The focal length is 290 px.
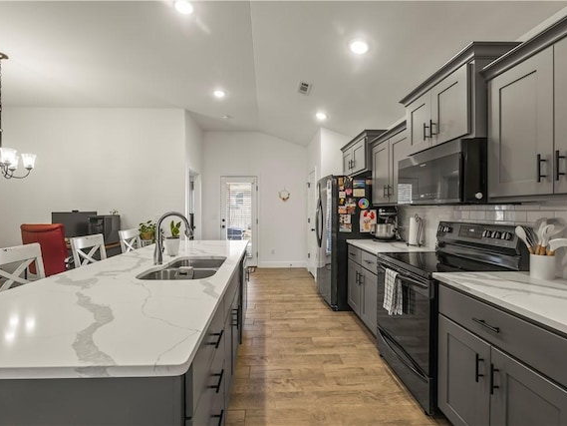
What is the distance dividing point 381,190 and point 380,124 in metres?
1.09

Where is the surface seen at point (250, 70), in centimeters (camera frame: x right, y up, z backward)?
(-41, 175, -362)

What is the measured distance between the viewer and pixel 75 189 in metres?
4.75

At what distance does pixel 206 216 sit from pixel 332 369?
4.49 meters

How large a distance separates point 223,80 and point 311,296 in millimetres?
3245

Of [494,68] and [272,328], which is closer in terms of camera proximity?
[494,68]

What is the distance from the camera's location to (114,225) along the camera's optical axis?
14.9 ft

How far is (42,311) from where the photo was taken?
0.99m

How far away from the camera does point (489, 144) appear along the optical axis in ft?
5.88

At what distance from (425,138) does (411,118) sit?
316 mm

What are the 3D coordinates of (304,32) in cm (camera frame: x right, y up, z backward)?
(18, 161, -264)

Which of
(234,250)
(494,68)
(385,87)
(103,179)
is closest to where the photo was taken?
(494,68)

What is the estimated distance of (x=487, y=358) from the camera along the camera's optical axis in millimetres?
1385

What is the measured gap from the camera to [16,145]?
4695 mm

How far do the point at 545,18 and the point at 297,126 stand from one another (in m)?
3.66

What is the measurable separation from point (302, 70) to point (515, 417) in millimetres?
3270

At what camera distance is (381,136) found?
3.42m

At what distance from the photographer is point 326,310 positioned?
3769mm

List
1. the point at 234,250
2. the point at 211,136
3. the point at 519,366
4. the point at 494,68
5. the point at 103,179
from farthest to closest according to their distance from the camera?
the point at 211,136 > the point at 103,179 > the point at 234,250 > the point at 494,68 > the point at 519,366

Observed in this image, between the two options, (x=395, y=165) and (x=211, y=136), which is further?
(x=211, y=136)

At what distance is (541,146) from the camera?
146 centimetres

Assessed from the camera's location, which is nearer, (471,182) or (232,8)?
(471,182)

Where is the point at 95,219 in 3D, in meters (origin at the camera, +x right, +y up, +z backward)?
(-2.77, -0.10, -4.26)
